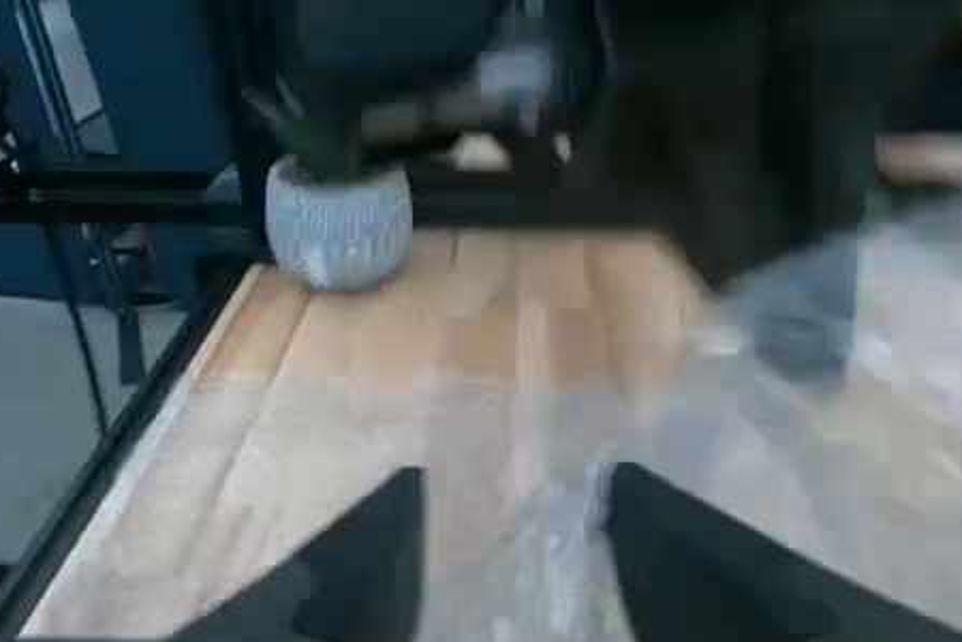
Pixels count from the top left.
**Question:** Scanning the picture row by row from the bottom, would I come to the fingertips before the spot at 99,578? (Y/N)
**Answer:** N.

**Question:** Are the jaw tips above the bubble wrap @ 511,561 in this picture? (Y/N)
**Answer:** Y.

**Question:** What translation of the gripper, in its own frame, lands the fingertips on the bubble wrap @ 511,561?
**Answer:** 1.6 cm right; 12.2 cm down; 15.0 cm forward.

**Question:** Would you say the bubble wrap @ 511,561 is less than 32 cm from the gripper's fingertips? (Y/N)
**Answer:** Y.

